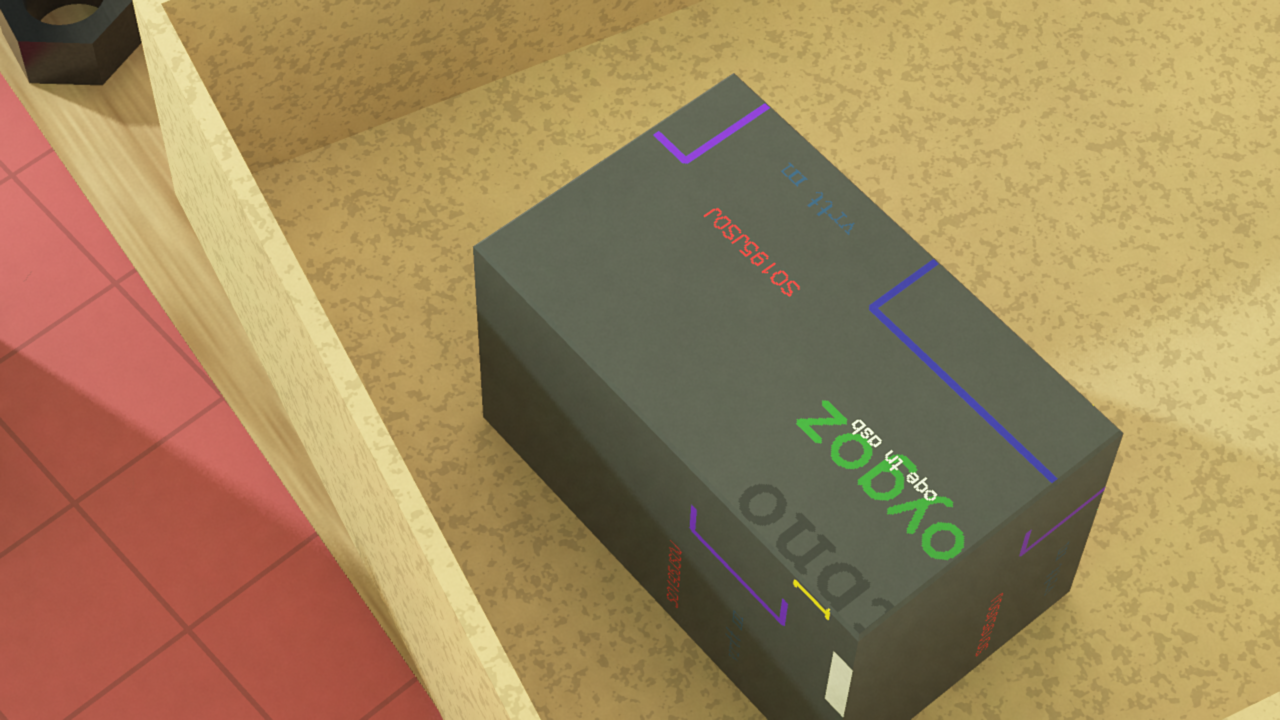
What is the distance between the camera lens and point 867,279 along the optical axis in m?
0.551

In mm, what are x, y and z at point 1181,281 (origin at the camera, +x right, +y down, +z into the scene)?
(131, -19, 639)

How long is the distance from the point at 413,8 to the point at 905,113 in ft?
0.418

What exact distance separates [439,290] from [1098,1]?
0.190 meters

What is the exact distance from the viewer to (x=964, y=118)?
664 mm

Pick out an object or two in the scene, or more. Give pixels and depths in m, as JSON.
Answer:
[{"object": "box", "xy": [786, 415], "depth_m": 0.533}]

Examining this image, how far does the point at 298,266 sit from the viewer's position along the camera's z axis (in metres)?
0.549

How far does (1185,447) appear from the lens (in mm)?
614

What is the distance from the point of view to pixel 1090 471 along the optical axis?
21.11 inches

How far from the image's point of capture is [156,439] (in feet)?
2.016

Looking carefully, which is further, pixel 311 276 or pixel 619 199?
pixel 311 276

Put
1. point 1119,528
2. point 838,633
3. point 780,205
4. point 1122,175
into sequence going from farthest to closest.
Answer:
point 1122,175 > point 1119,528 > point 780,205 > point 838,633

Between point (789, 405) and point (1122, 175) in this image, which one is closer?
point (789, 405)

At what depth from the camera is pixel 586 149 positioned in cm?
65.6

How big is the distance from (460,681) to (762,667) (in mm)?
67

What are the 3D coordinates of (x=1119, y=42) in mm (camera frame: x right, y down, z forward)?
(123, -81, 678)

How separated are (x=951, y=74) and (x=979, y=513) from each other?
7.14 inches

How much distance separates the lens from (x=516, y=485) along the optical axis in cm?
60.5
